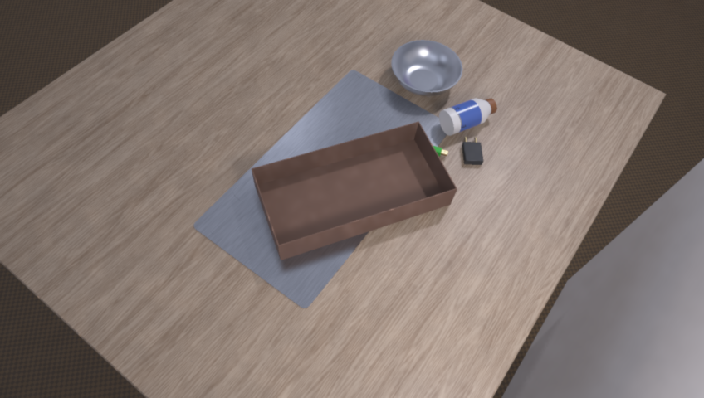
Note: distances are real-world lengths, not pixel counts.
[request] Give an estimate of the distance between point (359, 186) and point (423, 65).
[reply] 12.8 inches
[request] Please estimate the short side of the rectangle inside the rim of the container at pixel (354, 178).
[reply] 5.8 inches
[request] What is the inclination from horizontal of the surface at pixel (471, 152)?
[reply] 0 degrees
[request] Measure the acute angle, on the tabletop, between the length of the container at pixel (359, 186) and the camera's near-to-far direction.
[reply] 64 degrees
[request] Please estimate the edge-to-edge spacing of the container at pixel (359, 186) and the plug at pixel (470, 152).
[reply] 2.5 inches
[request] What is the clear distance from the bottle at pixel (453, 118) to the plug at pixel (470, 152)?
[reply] 0.5 inches
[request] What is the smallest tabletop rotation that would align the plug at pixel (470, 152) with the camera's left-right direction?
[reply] 90 degrees
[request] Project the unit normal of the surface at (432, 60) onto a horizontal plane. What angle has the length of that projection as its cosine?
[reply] 48 degrees
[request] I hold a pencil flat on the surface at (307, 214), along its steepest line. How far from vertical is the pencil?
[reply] 90 degrees
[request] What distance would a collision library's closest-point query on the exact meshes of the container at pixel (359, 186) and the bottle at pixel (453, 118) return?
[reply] 2.4 inches
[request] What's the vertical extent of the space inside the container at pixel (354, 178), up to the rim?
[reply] 2.0 inches
